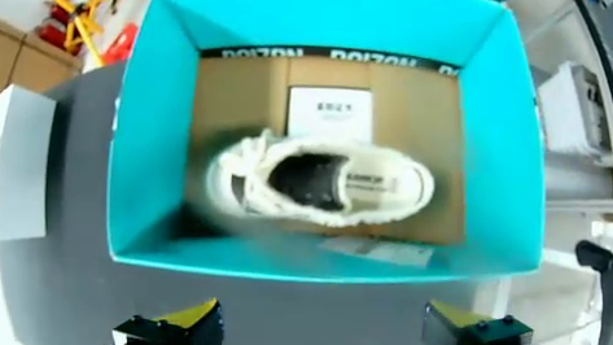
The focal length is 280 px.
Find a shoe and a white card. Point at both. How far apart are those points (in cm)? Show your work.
Shoe: at (315, 180), depth: about 28.1 cm
White card: at (320, 110), depth: about 34.6 cm
Gap across the image: about 10.1 cm
Depth gap = 34.6 - 28.1 = 6.5 cm
Straight-line distance = sqrt(gap across the image^2 + depth gap^2) = sqrt(10.1^2 + 6.5^2) = 12.0 cm
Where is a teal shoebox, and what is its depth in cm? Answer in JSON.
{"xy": [197, 18], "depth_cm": 25.0}
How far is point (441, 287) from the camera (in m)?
0.353
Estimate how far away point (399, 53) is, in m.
0.315
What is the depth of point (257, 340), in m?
0.351
